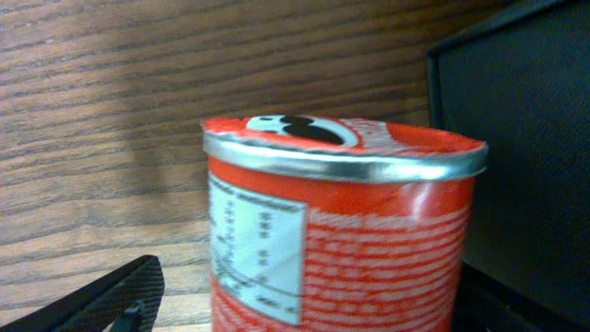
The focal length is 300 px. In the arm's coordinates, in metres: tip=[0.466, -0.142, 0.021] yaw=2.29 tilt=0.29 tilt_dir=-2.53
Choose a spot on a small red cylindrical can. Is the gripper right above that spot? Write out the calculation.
Small red cylindrical can: pixel (343, 192)
Where the gripper would land: (292, 237)
Offset right in the picture: about 0.008 m
Offset up in the picture: about 0.036 m
Picture right, in the arm's axes = (cos(yaw), sin(yaw)) = (cos(2.29), sin(2.29)) = (-0.659, 0.752)
Picture up, in the arm's axes = (-sin(yaw), cos(yaw)) = (-0.752, -0.659)
Move = offset right * picture right + offset up * picture up = 0.008 * (-0.659, 0.752) + 0.036 * (-0.752, -0.659) = (-0.032, -0.018) m
New position = tip + move = (0.466, -0.142) + (-0.032, -0.018) = (0.434, -0.160) m
Length of the move = sqrt((-0.032)^2 + (-0.018)^2) = 0.037 m
Lined up (within 0.02 m)? 0.037 >= 0.02, so no
